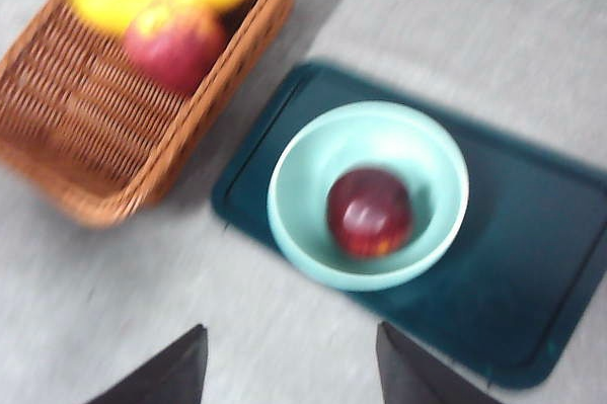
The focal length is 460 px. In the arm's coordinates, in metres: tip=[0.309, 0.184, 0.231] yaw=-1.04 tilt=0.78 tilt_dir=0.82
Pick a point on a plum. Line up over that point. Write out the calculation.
Plum: at (367, 213)
Where the gripper would land: (372, 379)
Error right in the image ~ 0.009 m
Error up in the image ~ 0.094 m
Image right, in the arm's axes = (cos(yaw), sin(yaw)) = (cos(-1.04), sin(-1.04)) = (0.506, -0.862)
Image up, in the arm's axes = (-sin(yaw), cos(yaw)) = (0.862, 0.506)
Move = error right * image right + error up * image up = 0.009 * (0.506, -0.862) + 0.094 * (0.862, 0.506) = (0.086, 0.040) m
Goal = tip + move = (0.309, 0.184) + (0.086, 0.040) = (0.395, 0.224) m
Length of the move = sqrt(0.086**2 + 0.040**2) = 0.095 m
Lined up already (within 0.02 m)? 0.095 >= 0.02, so no
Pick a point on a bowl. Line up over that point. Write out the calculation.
Bowl: at (303, 189)
Where the gripper would land: (372, 379)
Error right in the image ~ -0.037 m
Error up in the image ~ 0.125 m
Image right, in the arm's axes = (cos(yaw), sin(yaw)) = (cos(-1.04), sin(-1.04)) = (0.506, -0.862)
Image up, in the arm's axes = (-sin(yaw), cos(yaw)) = (0.862, 0.506)
Move = error right * image right + error up * image up = -0.037 * (0.506, -0.862) + 0.125 * (0.862, 0.506) = (0.089, 0.095) m
Goal = tip + move = (0.309, 0.184) + (0.089, 0.095) = (0.398, 0.279) m
Length of the move = sqrt(0.089**2 + 0.095**2) = 0.130 m
Lined up already (within 0.02 m)? 0.130 >= 0.02, so no
